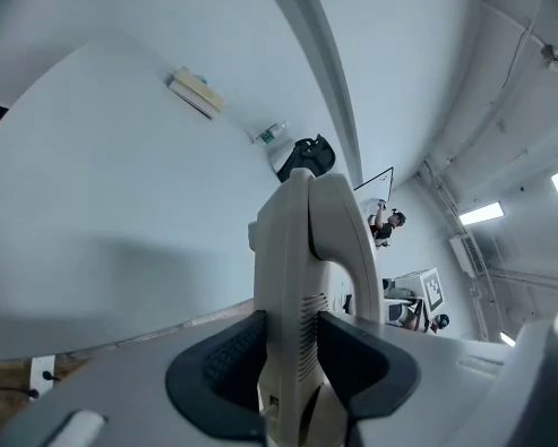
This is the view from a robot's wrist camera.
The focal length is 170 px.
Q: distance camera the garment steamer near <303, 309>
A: Approximately 10.1 cm
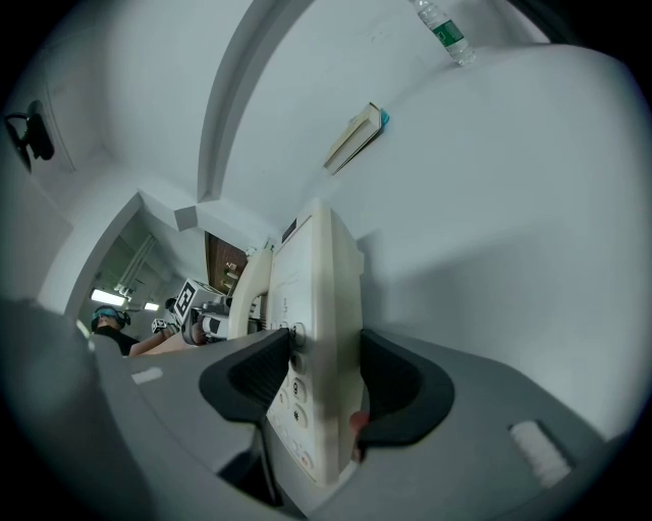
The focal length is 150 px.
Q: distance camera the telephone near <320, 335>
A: Approximately 8.0 cm
